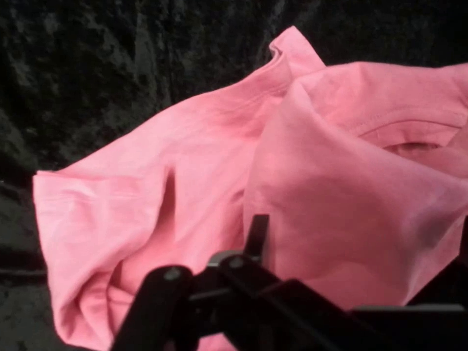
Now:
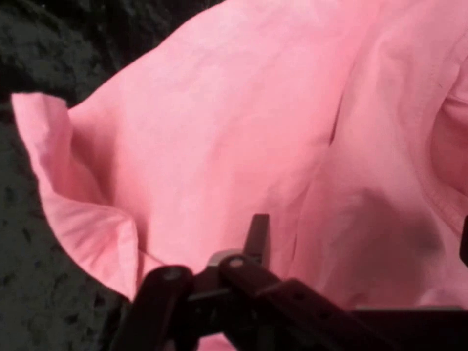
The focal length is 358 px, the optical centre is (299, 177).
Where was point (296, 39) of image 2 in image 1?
[238, 181]
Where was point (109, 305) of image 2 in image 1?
out of view
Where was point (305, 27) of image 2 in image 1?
[245, 169]
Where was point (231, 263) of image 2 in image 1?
on the gripper
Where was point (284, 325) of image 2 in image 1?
on the gripper
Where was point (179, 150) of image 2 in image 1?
hidden
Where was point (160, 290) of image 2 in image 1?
on the gripper
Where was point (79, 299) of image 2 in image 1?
out of view
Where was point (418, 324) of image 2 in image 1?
on the gripper
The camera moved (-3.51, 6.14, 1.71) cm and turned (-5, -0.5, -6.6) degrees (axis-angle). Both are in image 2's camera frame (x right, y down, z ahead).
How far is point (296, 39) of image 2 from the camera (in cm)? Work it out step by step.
In image 1: (238, 181)
Lens distortion: small
With the camera's turn undone = (238, 181) rotated by (5, 0.5, 6.6) degrees = (243, 143)
Shift in y = 143 - 39 = 104 px
Pixels from centre = 143 - 177 = -34 px
Depth = (focal length * move down - pixels from centre * move ahead) / shift = (358 * 6.14 - (-34) * 1.71) / 104 = (2198.12 - (-58.14)) / 104 = 2256.26 / 104 = 21.7 cm
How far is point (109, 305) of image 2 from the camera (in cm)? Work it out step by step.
In image 1: out of view, so can't triangulate
Estimated depth ~ 22.8 cm
